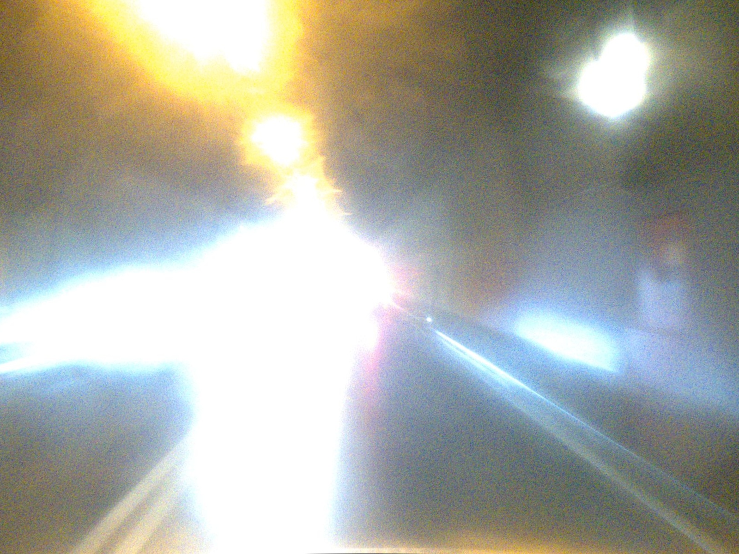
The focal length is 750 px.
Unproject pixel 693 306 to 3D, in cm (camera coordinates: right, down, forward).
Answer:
(359, 31, 829)

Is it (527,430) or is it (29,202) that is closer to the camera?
(527,430)

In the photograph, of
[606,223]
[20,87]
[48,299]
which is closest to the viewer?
[606,223]

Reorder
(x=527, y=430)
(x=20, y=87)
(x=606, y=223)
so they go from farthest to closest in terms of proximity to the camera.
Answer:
(x=20, y=87) → (x=606, y=223) → (x=527, y=430)

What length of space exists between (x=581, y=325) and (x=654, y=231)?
3.00 m

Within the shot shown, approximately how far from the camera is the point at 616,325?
10.7 m

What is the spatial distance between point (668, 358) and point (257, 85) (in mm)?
8844

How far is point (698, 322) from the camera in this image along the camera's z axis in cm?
842

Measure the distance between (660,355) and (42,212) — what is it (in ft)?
42.3

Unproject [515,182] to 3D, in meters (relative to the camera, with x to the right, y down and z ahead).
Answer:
(3.32, -2.04, 16.90)

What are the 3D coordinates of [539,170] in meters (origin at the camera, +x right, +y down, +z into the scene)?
(3.25, -1.95, 14.26)

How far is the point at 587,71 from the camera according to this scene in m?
9.21

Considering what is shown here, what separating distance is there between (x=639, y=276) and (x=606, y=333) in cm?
127

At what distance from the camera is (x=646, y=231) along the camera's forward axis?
976 cm

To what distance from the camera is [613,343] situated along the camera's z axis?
34.2ft

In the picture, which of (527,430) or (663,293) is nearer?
(527,430)

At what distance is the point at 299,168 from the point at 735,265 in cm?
1892

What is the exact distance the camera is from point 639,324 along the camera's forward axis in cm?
993

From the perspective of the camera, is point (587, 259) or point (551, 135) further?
point (551, 135)

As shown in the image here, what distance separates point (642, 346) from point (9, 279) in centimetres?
1165

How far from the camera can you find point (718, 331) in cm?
780

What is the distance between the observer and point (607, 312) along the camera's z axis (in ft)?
35.6

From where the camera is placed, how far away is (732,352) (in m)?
7.32
